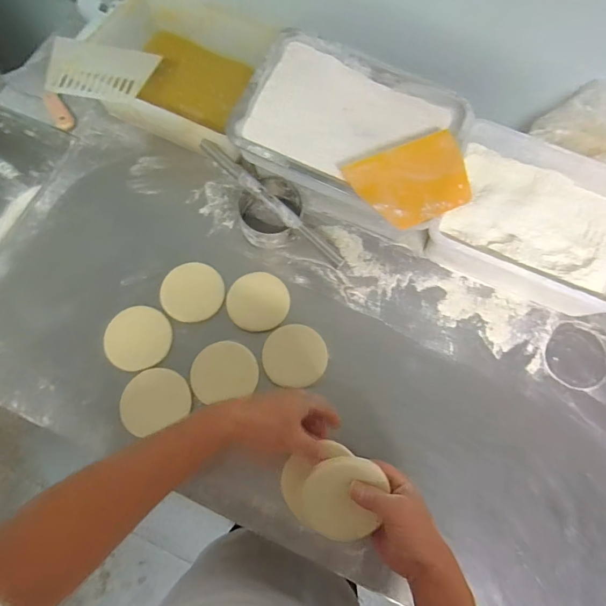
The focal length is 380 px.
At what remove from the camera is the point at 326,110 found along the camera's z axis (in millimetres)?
663

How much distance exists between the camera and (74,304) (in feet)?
2.026

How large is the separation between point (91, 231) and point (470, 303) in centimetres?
67.1

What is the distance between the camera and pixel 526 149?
675 millimetres

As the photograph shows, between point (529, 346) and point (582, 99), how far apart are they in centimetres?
39.9

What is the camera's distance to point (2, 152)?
728 mm

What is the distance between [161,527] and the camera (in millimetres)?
1273

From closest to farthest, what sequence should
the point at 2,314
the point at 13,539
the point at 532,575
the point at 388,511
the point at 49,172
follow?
the point at 13,539 → the point at 388,511 → the point at 532,575 → the point at 2,314 → the point at 49,172

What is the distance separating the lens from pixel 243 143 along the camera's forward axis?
0.581m

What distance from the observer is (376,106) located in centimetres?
67.0

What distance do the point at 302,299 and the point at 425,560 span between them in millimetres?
393

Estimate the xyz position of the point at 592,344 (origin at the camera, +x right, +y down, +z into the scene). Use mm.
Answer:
(498, 71, 653)

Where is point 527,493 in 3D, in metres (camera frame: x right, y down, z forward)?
(0.344, 0.293, 0.584)

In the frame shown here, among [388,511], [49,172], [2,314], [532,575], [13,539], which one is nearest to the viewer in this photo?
[13,539]

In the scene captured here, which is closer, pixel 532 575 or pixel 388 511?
pixel 388 511

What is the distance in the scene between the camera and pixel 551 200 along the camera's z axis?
2.241ft

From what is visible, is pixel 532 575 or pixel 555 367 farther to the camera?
pixel 555 367

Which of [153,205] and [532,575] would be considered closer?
[532,575]

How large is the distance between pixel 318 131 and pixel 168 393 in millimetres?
499

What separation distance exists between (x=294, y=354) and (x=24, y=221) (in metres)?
0.534

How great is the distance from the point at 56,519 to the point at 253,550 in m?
0.514

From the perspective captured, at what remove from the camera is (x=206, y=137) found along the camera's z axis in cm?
64.1

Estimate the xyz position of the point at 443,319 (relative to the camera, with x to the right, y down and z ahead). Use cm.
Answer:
(24.1, 2.9, 65.2)
